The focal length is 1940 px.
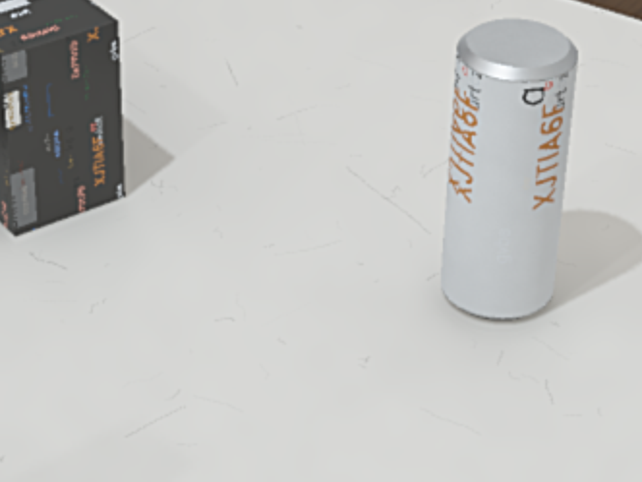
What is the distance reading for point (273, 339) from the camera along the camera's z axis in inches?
34.97

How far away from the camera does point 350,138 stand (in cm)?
103.5

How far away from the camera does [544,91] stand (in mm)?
833

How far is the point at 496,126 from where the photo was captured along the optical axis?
84.2 cm

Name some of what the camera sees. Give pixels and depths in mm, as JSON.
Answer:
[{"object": "can", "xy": [507, 167], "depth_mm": 852}]

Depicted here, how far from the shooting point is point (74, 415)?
2.758 ft

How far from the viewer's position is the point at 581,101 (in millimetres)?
1072

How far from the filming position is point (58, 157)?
94.3 cm
